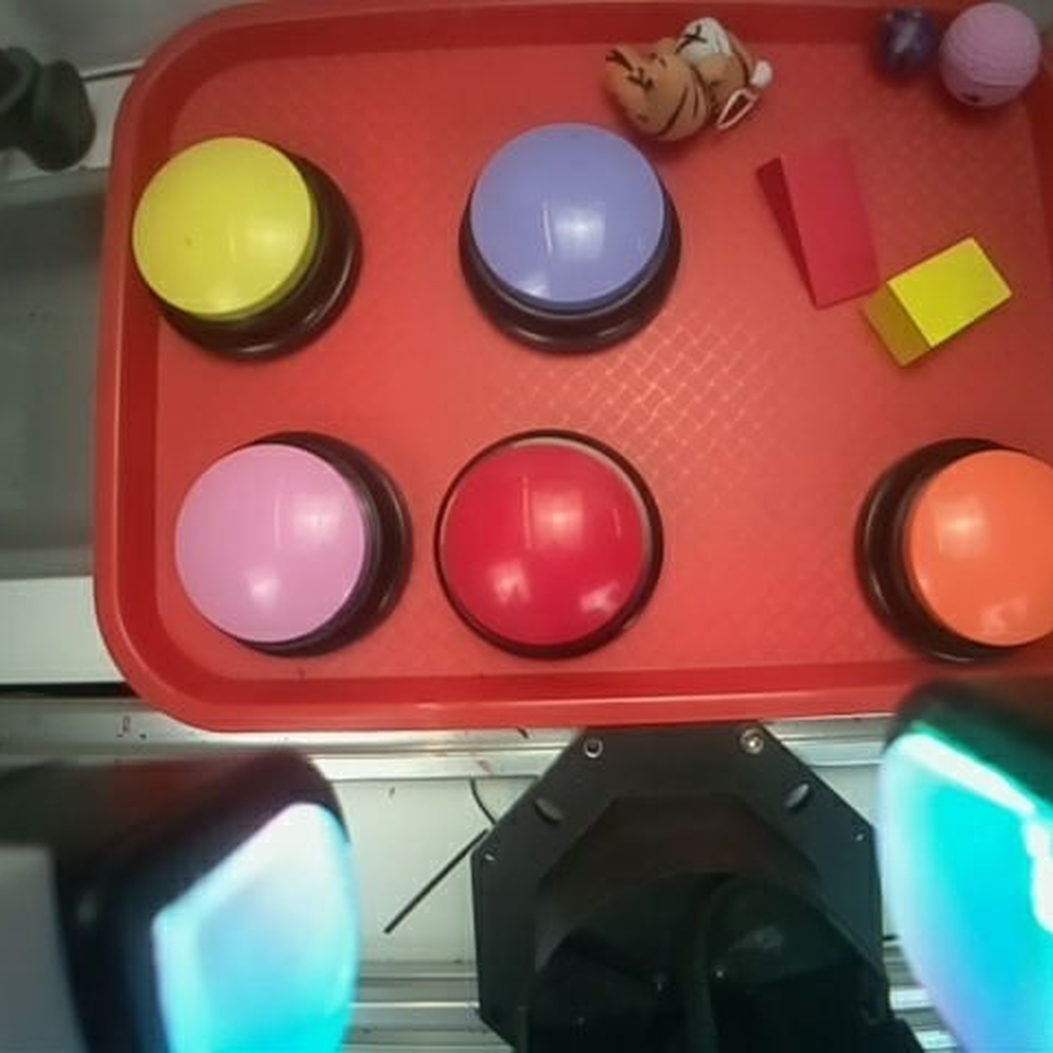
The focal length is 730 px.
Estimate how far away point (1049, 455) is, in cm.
29.5
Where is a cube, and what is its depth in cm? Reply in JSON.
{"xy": [937, 297], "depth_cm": 27.8}
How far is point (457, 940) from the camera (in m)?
0.283
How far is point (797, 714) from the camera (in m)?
0.276
